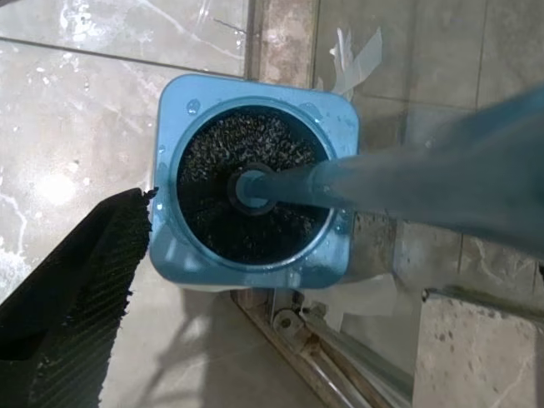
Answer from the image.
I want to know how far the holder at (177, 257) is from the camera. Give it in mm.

about 238 mm

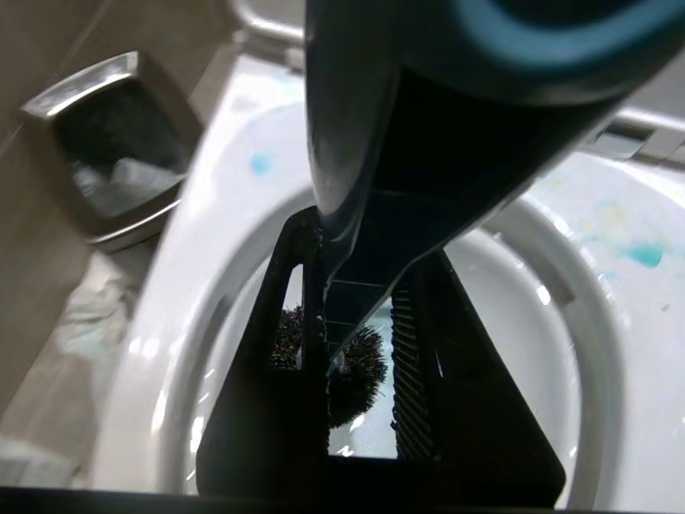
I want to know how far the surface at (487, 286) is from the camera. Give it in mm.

about 451 mm

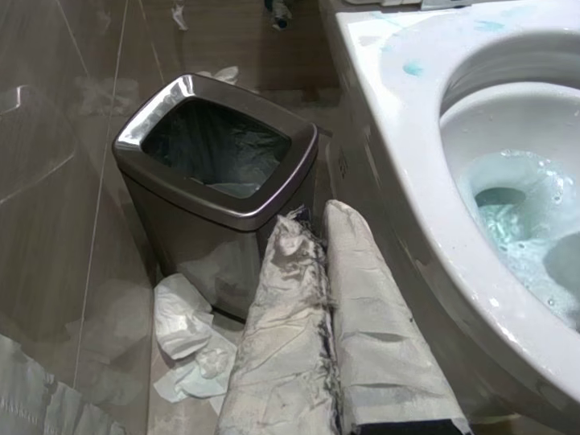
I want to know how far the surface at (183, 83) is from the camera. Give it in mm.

about 708 mm

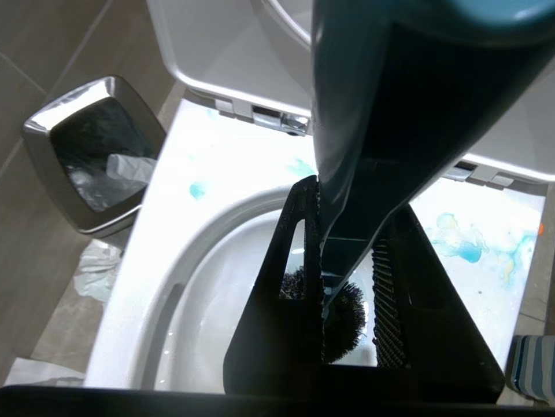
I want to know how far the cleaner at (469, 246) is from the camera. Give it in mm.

about 356 mm

